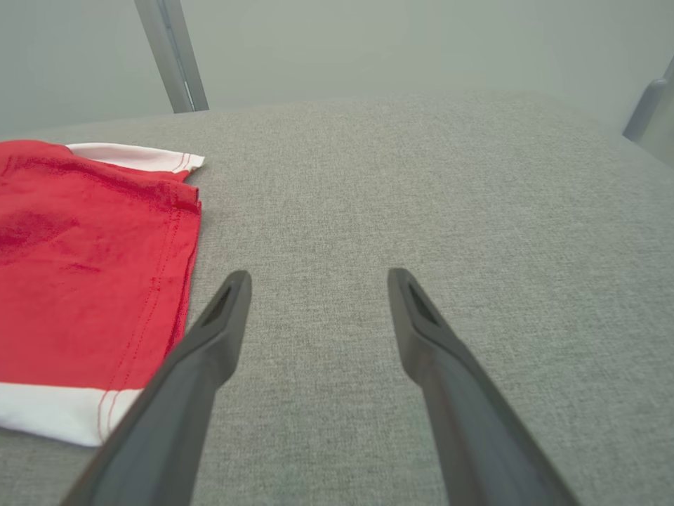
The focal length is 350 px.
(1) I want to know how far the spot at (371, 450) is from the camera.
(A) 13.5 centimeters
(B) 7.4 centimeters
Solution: A
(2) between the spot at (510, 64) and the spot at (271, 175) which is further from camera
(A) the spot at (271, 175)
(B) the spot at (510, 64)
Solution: B
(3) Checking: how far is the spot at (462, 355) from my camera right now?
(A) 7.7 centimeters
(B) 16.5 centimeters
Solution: A
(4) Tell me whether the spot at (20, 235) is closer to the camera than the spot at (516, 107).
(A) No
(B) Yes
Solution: B
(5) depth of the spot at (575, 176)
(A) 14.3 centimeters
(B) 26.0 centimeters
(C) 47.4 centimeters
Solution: B
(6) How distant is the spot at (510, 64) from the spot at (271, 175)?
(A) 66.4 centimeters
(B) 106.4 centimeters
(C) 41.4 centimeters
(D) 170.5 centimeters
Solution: A
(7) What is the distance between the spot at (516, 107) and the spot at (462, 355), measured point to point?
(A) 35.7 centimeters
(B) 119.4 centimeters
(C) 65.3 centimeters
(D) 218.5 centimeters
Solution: A
